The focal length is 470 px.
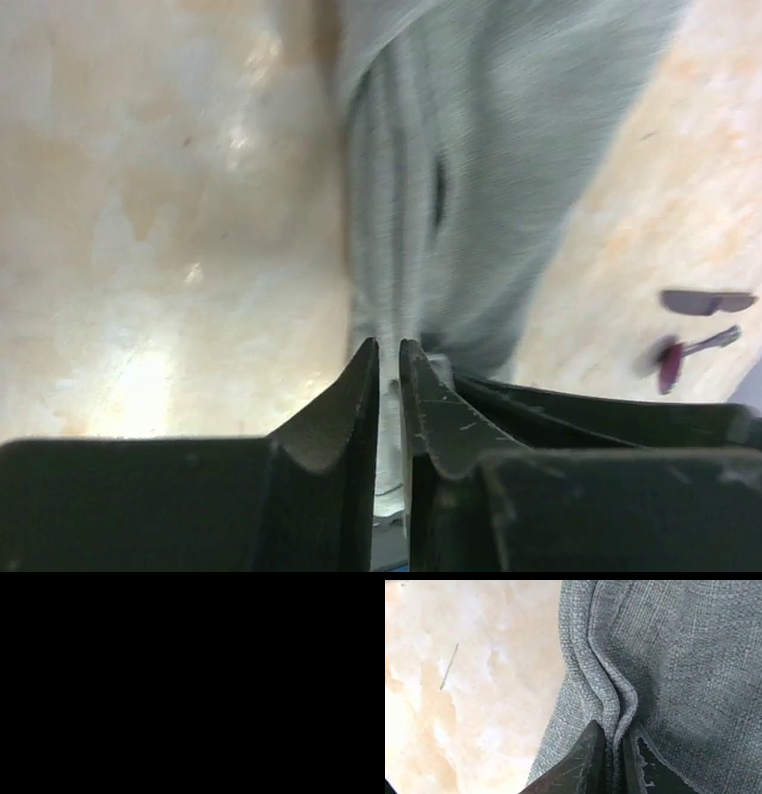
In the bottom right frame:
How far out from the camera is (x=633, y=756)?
11.4cm

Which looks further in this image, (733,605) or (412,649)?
(412,649)

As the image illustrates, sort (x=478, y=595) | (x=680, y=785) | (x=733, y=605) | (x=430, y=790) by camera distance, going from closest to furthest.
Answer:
(x=680, y=785) → (x=733, y=605) → (x=478, y=595) → (x=430, y=790)

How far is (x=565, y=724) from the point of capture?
5.80 inches

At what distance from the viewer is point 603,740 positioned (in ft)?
0.43

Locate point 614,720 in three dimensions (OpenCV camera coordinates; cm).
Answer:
(1.2, 0.9, 13.1)

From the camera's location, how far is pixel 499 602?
0.541 ft

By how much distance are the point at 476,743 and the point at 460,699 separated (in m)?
0.02

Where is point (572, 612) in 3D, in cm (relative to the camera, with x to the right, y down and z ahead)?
(0.0, -2.1, 13.3)

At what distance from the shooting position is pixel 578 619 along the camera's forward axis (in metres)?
0.13

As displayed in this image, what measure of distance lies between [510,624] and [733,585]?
3.14 inches

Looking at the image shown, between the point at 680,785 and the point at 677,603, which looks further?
the point at 677,603

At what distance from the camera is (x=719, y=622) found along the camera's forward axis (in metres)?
0.12

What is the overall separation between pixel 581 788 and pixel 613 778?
0.098ft

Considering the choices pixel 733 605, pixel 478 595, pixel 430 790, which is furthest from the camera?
pixel 430 790

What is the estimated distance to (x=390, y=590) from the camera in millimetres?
182

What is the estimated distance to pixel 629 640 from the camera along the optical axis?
134mm

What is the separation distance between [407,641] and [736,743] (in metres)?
0.13

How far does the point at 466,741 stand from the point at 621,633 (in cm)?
8.0

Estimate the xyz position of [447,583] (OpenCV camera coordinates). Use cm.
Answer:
(-4.4, -3.7, 17.2)

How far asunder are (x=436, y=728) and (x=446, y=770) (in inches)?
0.67

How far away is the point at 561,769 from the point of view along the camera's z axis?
0.10 m

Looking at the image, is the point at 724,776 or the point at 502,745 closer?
the point at 724,776
